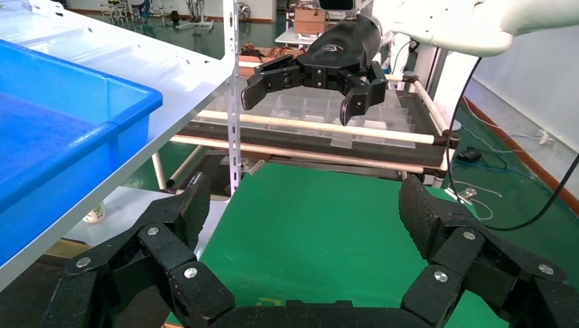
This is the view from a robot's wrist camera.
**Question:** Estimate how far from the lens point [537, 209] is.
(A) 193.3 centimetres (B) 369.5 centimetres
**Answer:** A

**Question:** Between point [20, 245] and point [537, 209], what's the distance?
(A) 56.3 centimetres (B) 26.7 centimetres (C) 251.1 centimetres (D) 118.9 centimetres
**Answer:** C

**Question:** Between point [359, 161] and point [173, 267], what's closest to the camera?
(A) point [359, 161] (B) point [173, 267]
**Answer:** B

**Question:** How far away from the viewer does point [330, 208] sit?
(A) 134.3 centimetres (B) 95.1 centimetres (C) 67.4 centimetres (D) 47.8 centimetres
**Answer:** C

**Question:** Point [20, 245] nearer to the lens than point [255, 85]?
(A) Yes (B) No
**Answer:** A

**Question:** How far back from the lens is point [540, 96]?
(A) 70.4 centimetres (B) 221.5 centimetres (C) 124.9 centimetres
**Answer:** B

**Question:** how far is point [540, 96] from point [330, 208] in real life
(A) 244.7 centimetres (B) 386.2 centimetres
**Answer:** A

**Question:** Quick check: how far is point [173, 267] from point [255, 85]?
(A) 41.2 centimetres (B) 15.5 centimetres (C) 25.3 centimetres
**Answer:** C

